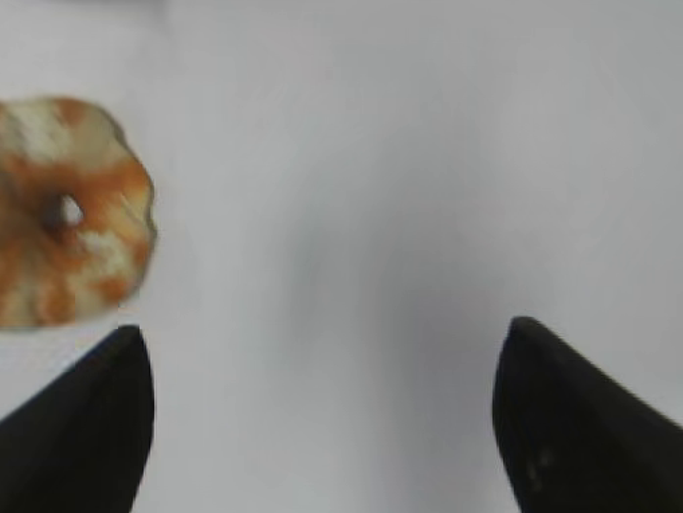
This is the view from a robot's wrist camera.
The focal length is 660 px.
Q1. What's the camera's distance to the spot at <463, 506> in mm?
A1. 356 mm

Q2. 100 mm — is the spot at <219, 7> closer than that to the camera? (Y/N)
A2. N

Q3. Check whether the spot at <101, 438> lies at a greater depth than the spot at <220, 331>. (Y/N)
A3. N

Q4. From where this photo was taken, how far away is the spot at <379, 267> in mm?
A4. 319 mm

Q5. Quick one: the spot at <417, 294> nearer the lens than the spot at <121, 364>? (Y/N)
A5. N

